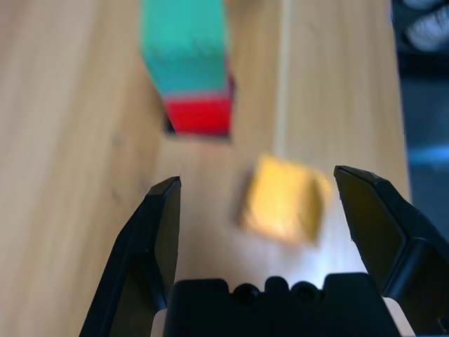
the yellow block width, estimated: 4 cm
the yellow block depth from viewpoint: 16 cm
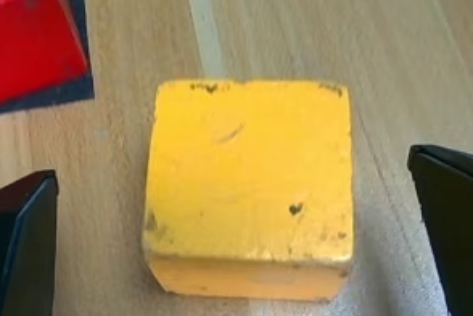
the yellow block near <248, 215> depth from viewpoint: 13 cm
